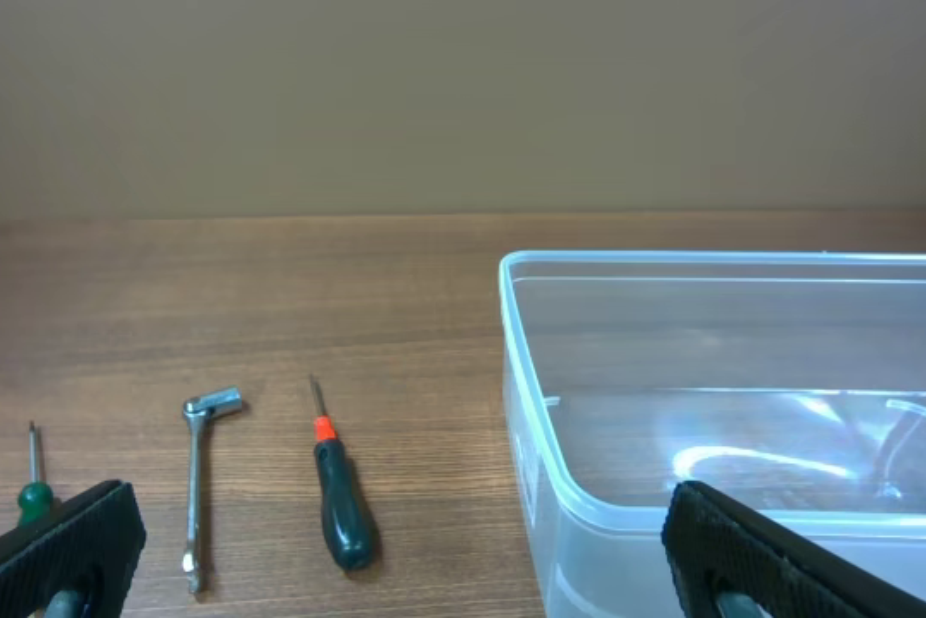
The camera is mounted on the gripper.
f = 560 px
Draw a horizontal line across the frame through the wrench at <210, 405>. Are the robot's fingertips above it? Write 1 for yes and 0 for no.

0

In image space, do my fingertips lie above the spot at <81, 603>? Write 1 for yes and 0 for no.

1

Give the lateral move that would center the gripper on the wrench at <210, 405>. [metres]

Left 0.124 m

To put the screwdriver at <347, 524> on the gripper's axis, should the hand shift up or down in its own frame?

Down

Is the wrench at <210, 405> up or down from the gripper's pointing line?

Down

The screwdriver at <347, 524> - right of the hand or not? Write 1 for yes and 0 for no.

0

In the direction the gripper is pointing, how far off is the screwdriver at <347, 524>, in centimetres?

Approx. 12.3 cm

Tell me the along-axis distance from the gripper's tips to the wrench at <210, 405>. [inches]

Approx. 8.5 in

